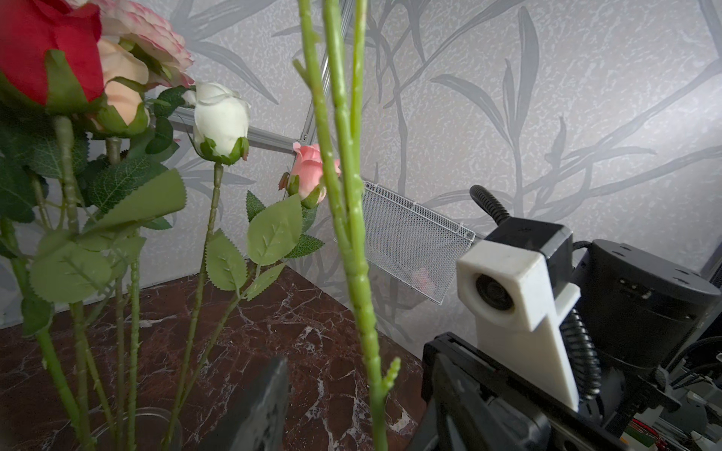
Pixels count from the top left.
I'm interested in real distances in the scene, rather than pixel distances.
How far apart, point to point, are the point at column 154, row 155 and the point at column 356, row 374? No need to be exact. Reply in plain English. The point at column 356, row 374 lies at a distance from the point at column 154, row 155 of about 58 cm.
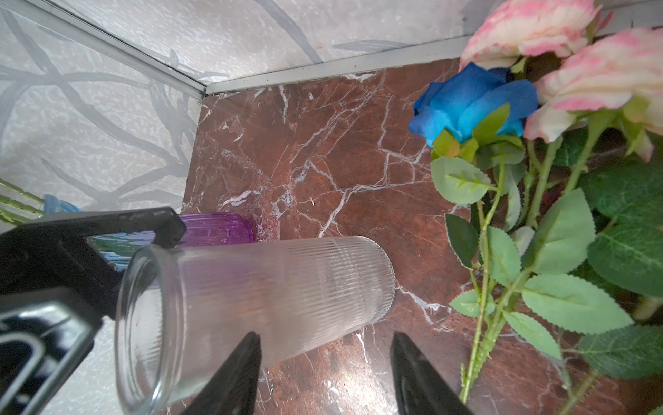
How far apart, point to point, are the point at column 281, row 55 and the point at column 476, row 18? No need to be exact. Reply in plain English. The point at column 476, row 18 lies at a distance from the point at column 281, row 55 of about 27 cm.
